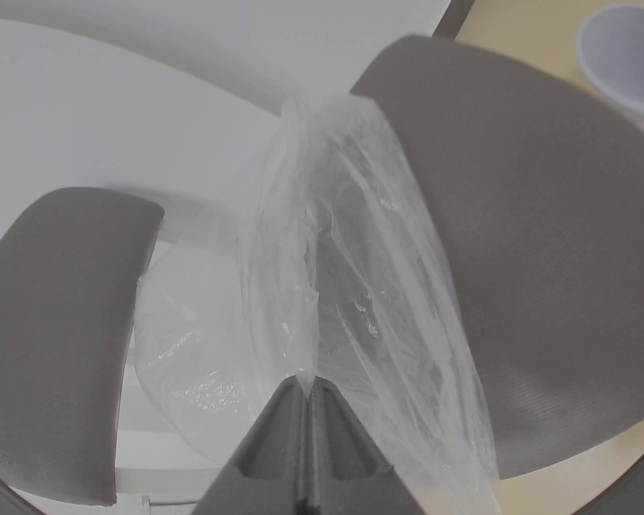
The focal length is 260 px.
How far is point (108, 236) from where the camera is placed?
0.262 m

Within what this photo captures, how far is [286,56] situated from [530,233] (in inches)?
26.95

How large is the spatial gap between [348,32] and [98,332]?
0.835 meters

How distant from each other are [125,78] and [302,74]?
0.464 metres

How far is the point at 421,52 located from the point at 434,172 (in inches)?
5.77

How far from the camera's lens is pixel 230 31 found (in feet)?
1.433

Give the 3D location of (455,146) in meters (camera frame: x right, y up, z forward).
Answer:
(0.090, 0.072, 0.151)

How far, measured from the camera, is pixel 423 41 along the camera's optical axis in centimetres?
20.3

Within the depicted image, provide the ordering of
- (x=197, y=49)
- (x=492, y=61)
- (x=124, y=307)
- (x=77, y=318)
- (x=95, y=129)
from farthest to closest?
(x=197, y=49), (x=95, y=129), (x=124, y=307), (x=77, y=318), (x=492, y=61)

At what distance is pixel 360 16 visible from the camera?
20.94 inches

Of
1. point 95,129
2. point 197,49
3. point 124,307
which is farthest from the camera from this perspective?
point 197,49

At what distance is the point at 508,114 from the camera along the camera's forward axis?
123 millimetres

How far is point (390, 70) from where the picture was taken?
0.747 ft

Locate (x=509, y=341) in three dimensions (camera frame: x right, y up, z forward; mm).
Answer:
(92, -42, 107)

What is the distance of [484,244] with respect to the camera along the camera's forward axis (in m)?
0.125

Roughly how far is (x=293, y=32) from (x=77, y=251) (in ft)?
2.194

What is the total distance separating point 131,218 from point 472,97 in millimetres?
407

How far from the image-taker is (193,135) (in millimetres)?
338

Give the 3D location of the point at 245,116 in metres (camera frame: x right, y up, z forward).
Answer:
(-0.117, 0.220, 0.354)

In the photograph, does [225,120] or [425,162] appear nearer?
[425,162]

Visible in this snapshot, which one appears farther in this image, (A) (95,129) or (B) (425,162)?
(A) (95,129)

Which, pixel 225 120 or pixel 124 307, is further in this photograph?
pixel 225 120

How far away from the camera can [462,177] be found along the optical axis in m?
0.143
